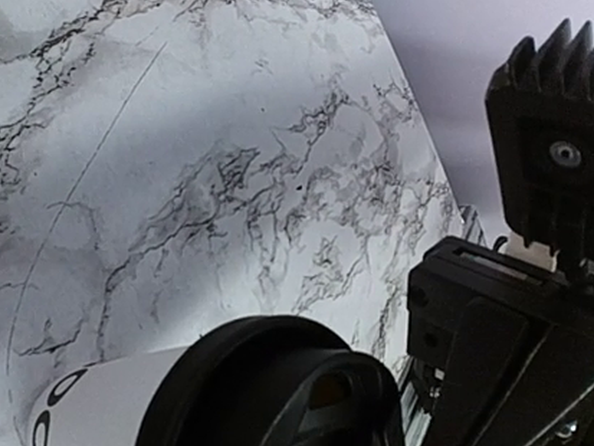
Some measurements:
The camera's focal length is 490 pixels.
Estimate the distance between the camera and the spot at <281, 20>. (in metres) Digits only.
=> 0.349
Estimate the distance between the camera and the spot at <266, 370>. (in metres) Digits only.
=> 0.097
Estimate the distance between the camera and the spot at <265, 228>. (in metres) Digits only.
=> 0.287
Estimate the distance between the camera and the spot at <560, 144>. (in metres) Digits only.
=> 0.088
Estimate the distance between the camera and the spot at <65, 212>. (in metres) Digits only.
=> 0.189
